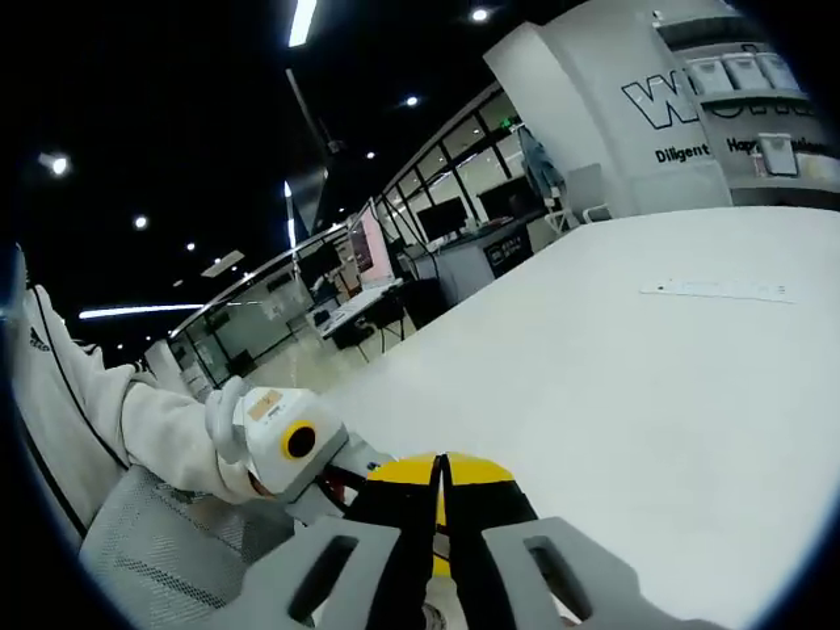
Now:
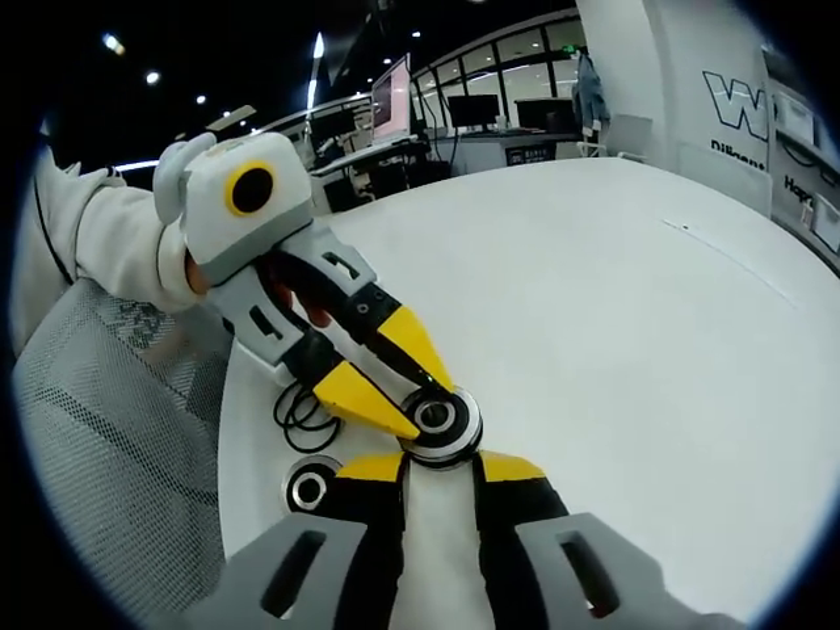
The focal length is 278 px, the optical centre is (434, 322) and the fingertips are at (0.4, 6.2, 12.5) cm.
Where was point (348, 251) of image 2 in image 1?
[384, 457]
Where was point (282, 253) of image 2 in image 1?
[334, 468]
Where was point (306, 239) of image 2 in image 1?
[348, 455]
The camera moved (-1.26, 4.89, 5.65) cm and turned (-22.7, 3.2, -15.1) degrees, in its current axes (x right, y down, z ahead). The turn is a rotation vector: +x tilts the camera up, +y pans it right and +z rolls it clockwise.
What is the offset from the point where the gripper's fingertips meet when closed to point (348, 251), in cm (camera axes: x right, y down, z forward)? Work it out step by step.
In image 1: (384, 457)
Lens distortion: too large to triangulate
Depth ~ 15.1 cm
Right of the camera ~ -4.9 cm
Down from the camera ~ -4.1 cm
Offset = (right, down, depth) - fingertips = (-4.9, -4.1, 15.1) - (0.4, 6.2, 12.5) = (-5.3, -10.3, 2.6) cm
If I closed now, would that point be between the fingertips? no
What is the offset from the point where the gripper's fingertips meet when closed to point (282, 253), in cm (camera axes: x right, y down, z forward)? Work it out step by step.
In image 1: (334, 468)
Lens distortion: too large to triangulate
Depth ~ 13.7 cm
Right of the camera ~ -8.6 cm
Down from the camera ~ -3.8 cm
Offset = (right, down, depth) - fingertips = (-8.6, -3.8, 13.7) - (0.4, 6.2, 12.5) = (-9.0, -10.0, 1.2) cm
If I closed now, would that point be between the fingertips? no
